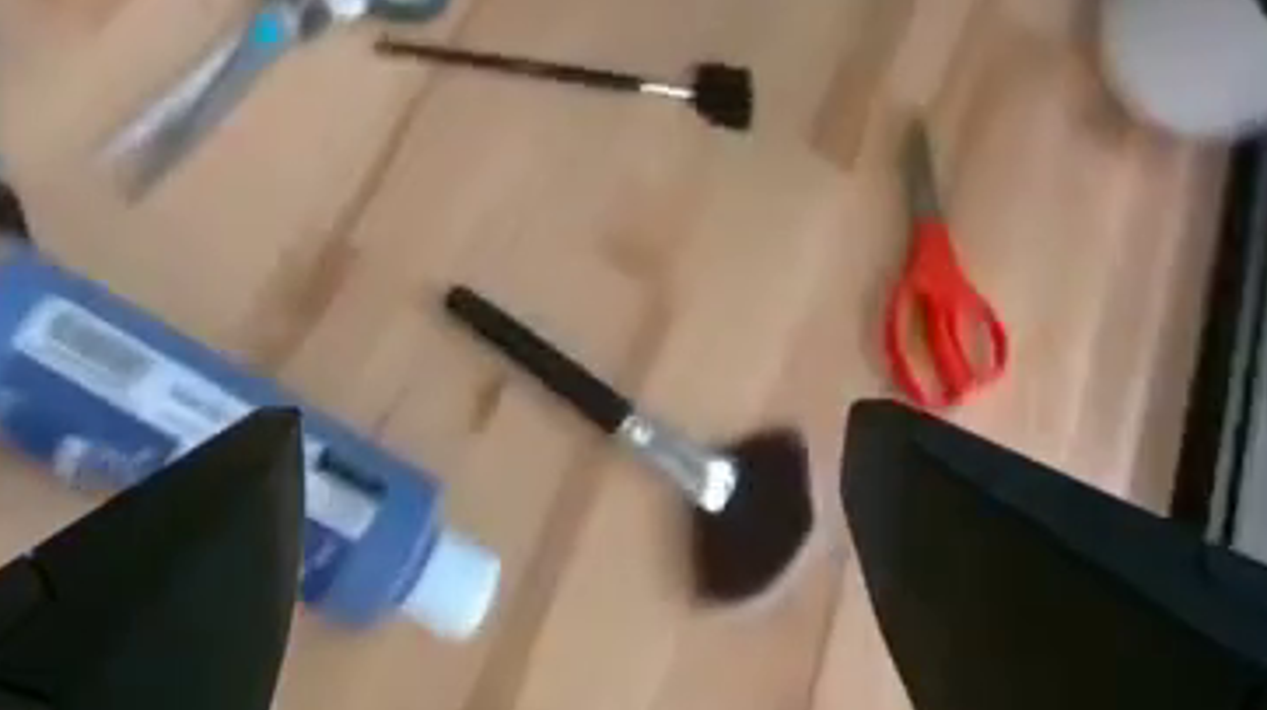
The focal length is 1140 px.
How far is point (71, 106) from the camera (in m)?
0.36
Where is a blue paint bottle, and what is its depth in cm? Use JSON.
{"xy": [61, 368], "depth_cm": 29.1}
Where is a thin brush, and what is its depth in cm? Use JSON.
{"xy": [722, 92], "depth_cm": 45.0}
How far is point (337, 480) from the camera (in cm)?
30.1
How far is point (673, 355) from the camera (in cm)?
40.7
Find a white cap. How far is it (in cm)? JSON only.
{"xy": [449, 596], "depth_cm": 32.3}
